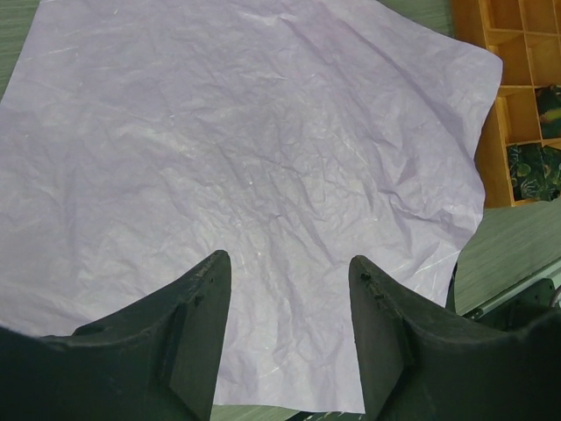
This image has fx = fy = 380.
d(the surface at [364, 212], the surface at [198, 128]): 22.3 cm
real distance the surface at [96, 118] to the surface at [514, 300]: 62.2 cm
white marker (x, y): no white marker in this image
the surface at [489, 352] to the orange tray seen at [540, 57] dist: 73.3 cm
